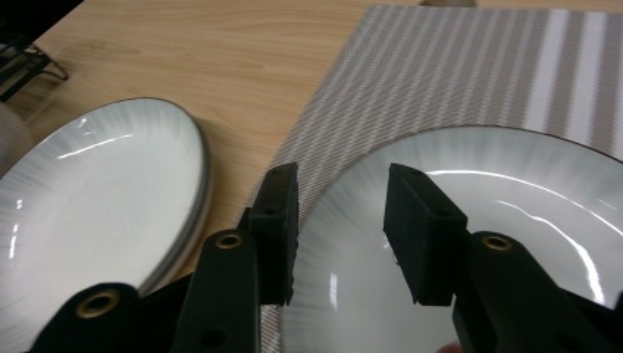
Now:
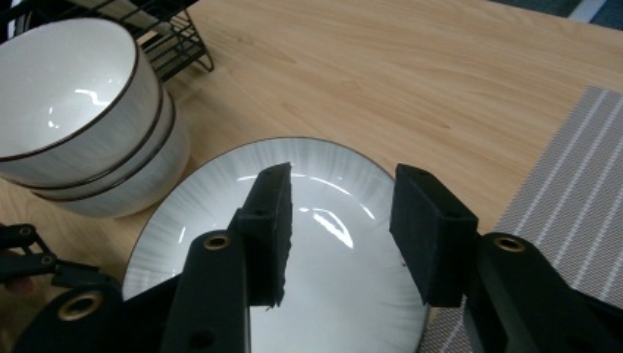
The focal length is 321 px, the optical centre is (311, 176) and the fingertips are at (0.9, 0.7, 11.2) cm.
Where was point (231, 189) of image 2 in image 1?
[69, 164]
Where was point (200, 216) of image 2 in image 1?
[43, 195]
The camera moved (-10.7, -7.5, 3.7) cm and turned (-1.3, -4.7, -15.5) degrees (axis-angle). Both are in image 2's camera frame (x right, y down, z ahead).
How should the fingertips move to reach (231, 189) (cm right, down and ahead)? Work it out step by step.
Same point in image 1: (69, 164)
Lens distortion: small
Corrected for the turn = (69, 164) rotated by (1.3, 4.7, 15.5) degrees = (119, 100)
Disparity in x = 119 - 231 = -112 px
Pixels from centre = 119 - 311 = -192 px
Depth = (focal length × move right - pixels from centre × move ahead) / disparity = (321 × (-10.7) - (-192) × 3.7) / (-112) = (-3434.7 - (-710.4)) / (-112) = -2724.3 / (-112) = 24.3 cm
Right of the camera = (x - centre x) × depth / focal length = (231 - 311) × 24.3 / 321 = -6.1 cm
Down from the camera = (y - centre y) × depth / focal length = (189 - 176) × 24.3 / 321 = 1.0 cm
Offset = (right, down, depth) - fingertips = (-6.1, 1.0, 24.3) - (0.9, 0.7, 11.2) = (-7.0, 0.3, 13.1) cm
Would the fingertips close on that exact spot? no
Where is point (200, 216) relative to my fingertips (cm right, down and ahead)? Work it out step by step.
Same point in image 1: (43, 195)
Lens distortion: small
Corrected for the turn = (43, 195) rotated by (1.3, 4.7, 15.5) degrees = (90, 122)
Disparity in x = 90 - 200 = -110 px
Pixels from centre = 90 - 311 = -221 px
Depth = (focal length × move right - pixels from centre × move ahead) / disparity = (321 × (-10.7) - (-221) × 3.7) / (-110) = (-3434.7 - (-817.7)) / (-110) = -2617 / (-110) = 23.8 cm
Right of the camera = (x - centre x) × depth / focal length = (200 - 311) × 23.8 / 321 = -8.2 cm
Down from the camera = (y - centre y) × depth / focal length = (216 - 176) × 23.8 / 321 = 3.0 cm
Offset = (right, down, depth) - fingertips = (-8.2, 3.0, 23.8) - (0.9, 0.7, 11.2) = (-9.1, 2.3, 12.6) cm
Would the fingertips close on that exact spot? no
